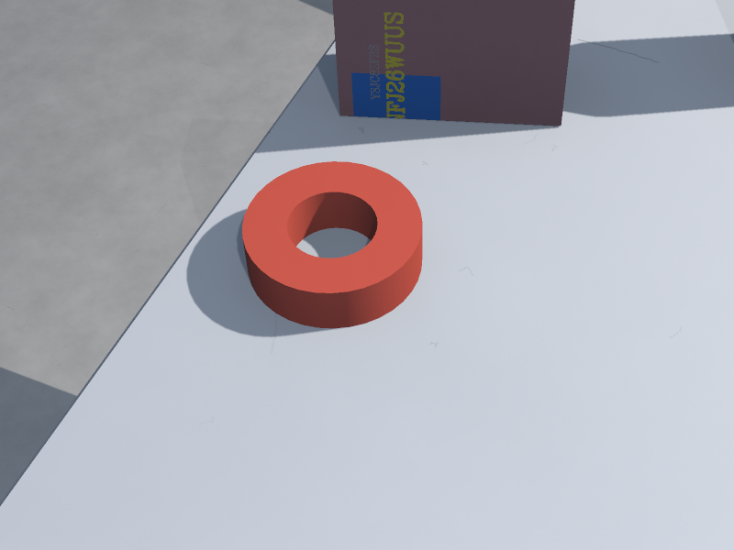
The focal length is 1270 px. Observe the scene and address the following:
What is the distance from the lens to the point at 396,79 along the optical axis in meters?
0.49

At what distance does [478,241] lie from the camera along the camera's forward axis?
467mm

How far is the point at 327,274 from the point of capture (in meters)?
0.43

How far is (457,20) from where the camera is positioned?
0.47 metres

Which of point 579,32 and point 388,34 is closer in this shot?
point 388,34

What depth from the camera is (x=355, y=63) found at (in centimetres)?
49.1

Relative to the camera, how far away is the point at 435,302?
0.45 meters

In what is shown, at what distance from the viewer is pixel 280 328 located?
44.3 cm

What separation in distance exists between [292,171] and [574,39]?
15.1 centimetres

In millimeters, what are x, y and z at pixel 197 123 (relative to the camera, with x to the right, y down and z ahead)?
(-246, -221, 1852)

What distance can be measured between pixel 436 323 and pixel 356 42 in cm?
11.6

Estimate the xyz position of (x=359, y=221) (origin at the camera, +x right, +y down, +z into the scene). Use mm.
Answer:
(-3, -20, 467)

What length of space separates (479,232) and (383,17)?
3.44 inches

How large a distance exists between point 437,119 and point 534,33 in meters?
0.06

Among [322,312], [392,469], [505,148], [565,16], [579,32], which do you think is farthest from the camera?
[579,32]

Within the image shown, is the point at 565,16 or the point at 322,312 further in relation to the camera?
the point at 565,16

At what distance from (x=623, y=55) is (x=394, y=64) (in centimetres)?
10.6

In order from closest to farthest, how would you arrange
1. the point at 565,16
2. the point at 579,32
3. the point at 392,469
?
the point at 392,469
the point at 565,16
the point at 579,32

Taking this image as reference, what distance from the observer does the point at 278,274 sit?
0.43 metres

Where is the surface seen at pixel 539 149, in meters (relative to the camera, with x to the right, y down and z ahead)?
(0.067, -0.049, 0.497)

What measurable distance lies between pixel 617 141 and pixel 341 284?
138mm

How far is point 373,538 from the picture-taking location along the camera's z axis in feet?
1.27
